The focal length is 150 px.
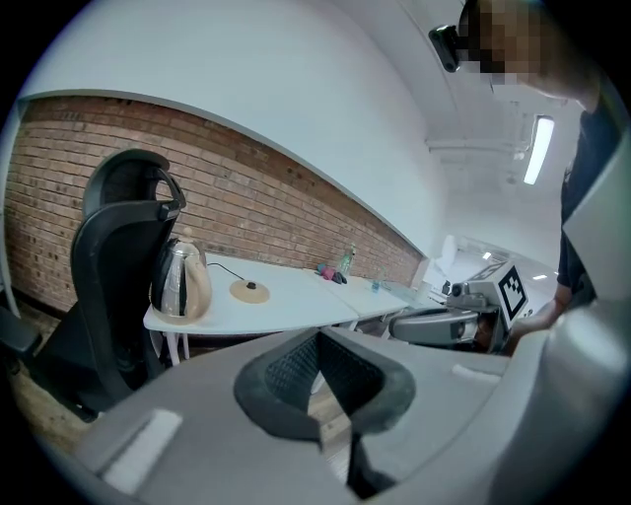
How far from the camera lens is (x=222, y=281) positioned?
0.547 metres

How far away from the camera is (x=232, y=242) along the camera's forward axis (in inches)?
32.28

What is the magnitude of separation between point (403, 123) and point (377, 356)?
210.0cm

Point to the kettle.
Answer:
(180, 280)

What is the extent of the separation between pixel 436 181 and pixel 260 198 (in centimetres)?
289.8

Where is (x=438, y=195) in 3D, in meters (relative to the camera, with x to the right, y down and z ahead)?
(2.298, -1.079, 2.316)

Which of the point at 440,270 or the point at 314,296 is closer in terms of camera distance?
the point at 314,296

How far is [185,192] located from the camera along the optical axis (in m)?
0.599

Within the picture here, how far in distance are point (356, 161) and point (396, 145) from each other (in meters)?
0.705

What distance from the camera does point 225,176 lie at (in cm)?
69.3

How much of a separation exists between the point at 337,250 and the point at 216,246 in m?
0.965

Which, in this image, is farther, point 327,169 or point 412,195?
point 412,195

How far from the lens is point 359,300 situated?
0.918m

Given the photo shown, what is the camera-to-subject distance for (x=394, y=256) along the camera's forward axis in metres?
2.088

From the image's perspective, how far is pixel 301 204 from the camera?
1.015 m

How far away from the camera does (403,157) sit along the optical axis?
1.354 meters

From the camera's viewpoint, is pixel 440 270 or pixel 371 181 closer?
pixel 371 181

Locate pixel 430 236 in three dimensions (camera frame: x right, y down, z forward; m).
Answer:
(2.199, -0.304, 2.531)
